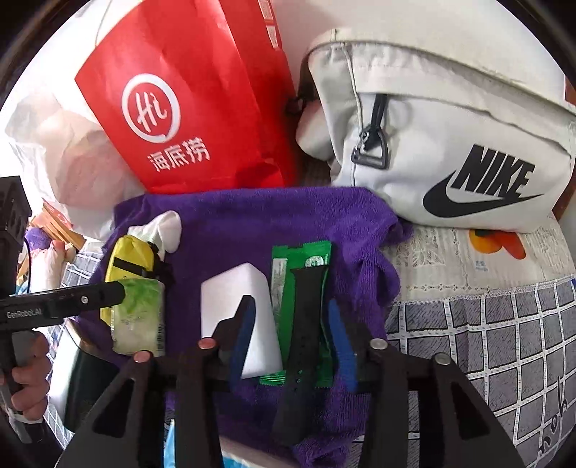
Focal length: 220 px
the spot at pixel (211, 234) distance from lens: 24 cm.
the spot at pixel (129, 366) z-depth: 5 cm.
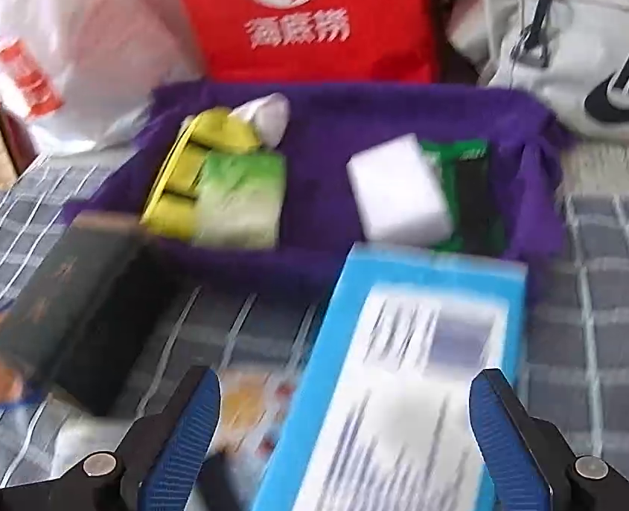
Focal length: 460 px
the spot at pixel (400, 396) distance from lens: 17 cm.
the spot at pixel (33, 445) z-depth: 25 cm.
